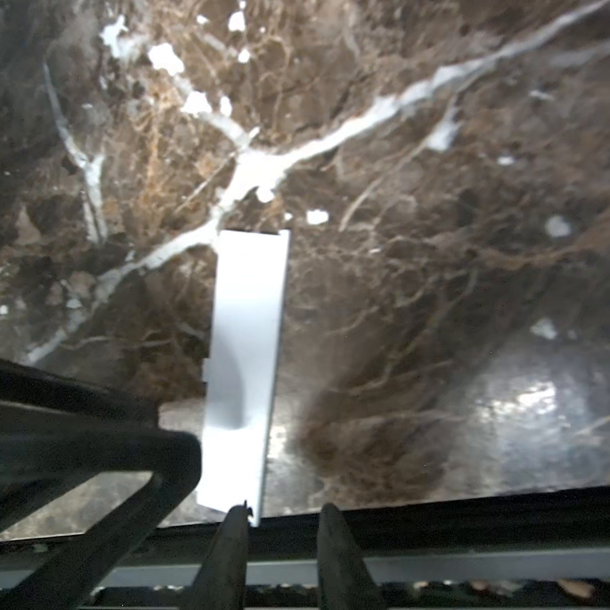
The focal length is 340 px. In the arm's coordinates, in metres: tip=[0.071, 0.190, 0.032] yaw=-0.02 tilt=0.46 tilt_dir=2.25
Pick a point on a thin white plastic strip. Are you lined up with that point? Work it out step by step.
Thin white plastic strip: pixel (252, 255)
Where the gripper would land: (308, 460)
Error right in the image ≈ -0.021 m
Error up in the image ≈ 0.066 m
Image right, in the arm's axes = (cos(yaw), sin(yaw)) = (cos(-0.02), sin(-0.02)) = (1.000, -0.020)
Image up, in the arm's axes = (-sin(yaw), cos(yaw)) = (0.020, 1.000)
Move = error right · image right + error up · image up = -0.021 · (1.000, -0.020) + 0.066 · (0.020, 1.000) = (-0.020, 0.066) m
Target = tip + move = (0.071, 0.190) + (-0.020, 0.066) = (0.051, 0.256) m
Length of the move = √((-0.020)² + 0.066²) = 0.069 m
Lined up (within 0.02 m)? 0.069 ≥ 0.02, so no
